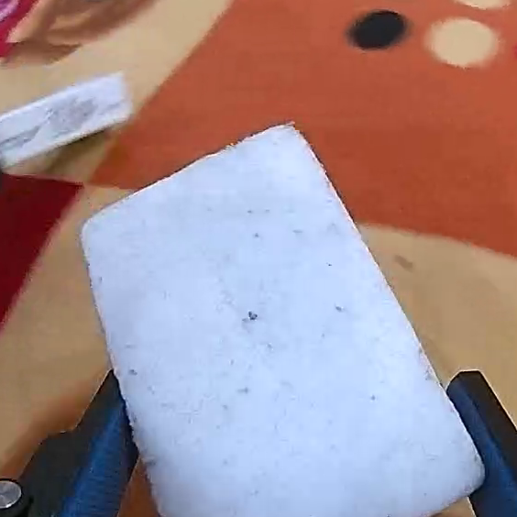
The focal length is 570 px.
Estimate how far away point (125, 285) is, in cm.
11.0
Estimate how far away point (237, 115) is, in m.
0.235
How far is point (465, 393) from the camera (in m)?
0.101
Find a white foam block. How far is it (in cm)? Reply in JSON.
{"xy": [298, 429], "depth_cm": 9.2}
